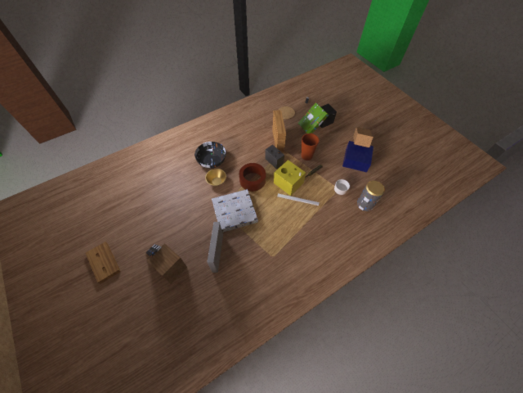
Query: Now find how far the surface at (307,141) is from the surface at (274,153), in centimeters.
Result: Roughly 15.7 centimeters
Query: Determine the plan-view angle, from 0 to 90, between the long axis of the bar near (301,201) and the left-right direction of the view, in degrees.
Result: Roughly 14°
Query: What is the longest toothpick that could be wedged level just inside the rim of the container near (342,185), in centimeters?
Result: Roughly 5.3 centimeters
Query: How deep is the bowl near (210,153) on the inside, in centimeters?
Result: Roughly 4.6 centimeters
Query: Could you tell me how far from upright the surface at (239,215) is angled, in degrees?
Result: Roughly 90°
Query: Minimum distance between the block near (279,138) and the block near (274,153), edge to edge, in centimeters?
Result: Roughly 1.9 centimeters
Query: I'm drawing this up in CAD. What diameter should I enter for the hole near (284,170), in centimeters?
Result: Roughly 2.9 centimeters
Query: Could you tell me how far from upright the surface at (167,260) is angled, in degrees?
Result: Roughly 90°
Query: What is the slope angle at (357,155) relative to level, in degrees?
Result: Roughly 0°
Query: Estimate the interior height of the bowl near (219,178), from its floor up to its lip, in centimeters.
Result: Roughly 3.0 centimeters
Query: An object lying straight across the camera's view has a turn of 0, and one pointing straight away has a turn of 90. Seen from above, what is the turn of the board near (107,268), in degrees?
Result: Roughly 54°
